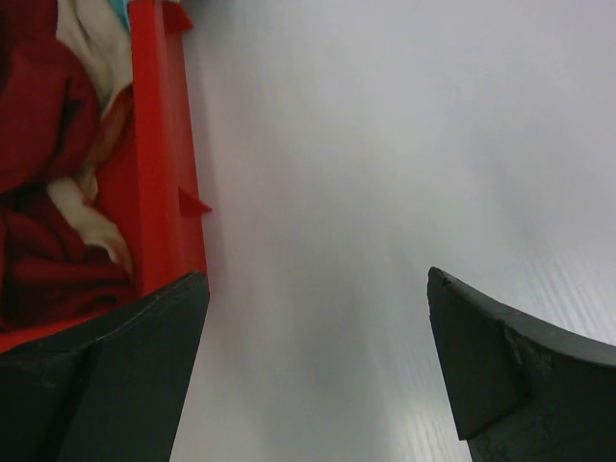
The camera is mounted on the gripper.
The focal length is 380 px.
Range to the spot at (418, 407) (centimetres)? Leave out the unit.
19.6

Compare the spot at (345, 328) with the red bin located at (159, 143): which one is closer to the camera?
red bin located at (159, 143)

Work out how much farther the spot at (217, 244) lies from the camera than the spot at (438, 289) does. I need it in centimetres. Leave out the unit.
10.8

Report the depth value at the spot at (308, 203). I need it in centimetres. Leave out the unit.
23.8

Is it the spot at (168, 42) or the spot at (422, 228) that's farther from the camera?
spot at (168, 42)

